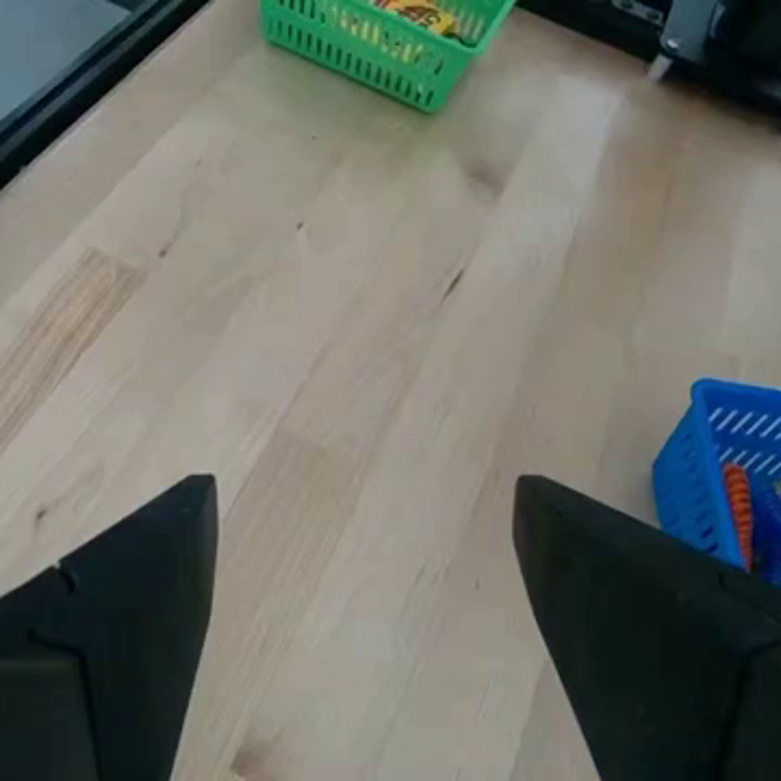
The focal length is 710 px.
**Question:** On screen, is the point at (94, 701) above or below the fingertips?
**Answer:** below

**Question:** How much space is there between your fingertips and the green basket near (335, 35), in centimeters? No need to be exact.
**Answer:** 40

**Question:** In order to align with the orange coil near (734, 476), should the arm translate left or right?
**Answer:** right

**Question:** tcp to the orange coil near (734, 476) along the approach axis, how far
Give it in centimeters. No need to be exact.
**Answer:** 16

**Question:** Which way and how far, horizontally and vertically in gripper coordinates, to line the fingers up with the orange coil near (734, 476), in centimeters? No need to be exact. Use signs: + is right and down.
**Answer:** 16, 8

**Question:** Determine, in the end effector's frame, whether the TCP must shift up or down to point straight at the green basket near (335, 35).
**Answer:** up

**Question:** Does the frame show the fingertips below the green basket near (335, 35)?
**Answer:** yes

